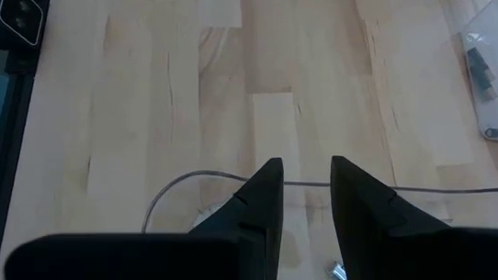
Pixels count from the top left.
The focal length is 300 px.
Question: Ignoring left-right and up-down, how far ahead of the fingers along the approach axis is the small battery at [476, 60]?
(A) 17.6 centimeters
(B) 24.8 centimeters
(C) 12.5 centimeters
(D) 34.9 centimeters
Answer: (B) 24.8 centimeters

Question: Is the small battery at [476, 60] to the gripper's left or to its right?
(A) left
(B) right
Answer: (B) right

